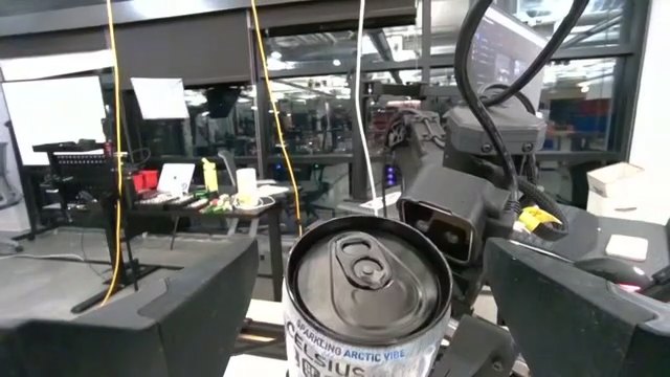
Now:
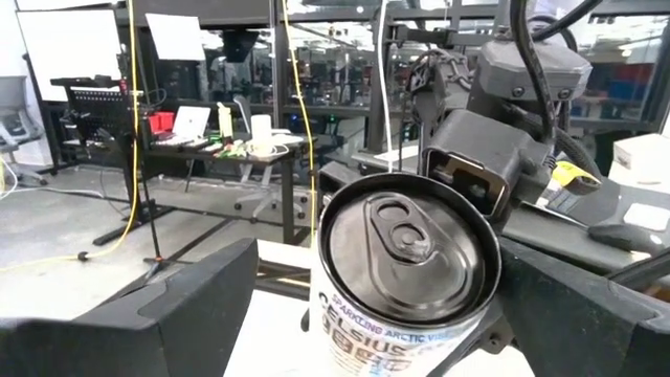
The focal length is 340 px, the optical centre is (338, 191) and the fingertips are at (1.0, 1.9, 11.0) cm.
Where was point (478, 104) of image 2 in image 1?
[452, 161]
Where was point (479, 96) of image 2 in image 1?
[453, 154]
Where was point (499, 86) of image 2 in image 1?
[469, 144]
